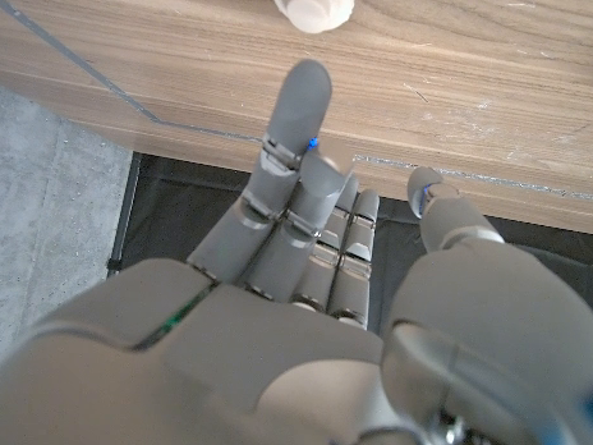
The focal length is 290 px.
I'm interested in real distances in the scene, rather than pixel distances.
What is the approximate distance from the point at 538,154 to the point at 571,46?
183mm

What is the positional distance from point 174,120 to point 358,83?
322 millimetres

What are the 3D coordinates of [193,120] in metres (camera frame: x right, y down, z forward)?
(-0.150, -0.140, 0.457)

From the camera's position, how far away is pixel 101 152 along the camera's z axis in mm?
708

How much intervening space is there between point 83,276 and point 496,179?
868 millimetres

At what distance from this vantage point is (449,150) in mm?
357

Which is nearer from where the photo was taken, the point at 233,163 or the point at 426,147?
the point at 426,147

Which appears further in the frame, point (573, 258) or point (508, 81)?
point (573, 258)

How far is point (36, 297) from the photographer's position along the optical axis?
61.1 centimetres

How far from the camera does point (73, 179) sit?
2.139 feet

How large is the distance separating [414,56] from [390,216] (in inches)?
19.77

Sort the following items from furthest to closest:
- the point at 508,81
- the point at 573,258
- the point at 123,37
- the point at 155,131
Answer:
the point at 573,258 > the point at 155,131 > the point at 123,37 > the point at 508,81

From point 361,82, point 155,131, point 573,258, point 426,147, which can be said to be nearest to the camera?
point 361,82

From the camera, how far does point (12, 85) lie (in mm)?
482

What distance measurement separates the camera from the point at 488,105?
0.25 meters

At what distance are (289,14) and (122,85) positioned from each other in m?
0.31

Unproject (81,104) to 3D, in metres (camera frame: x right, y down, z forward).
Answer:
(-0.332, -0.170, 0.500)

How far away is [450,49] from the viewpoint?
0.20m

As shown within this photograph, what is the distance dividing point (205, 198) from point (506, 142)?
64.3cm

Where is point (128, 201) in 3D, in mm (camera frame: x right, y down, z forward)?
(-421, -48, 788)

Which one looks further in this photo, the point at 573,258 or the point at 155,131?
the point at 573,258

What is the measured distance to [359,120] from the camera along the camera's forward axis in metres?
0.34

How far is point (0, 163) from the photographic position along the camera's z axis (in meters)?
0.52
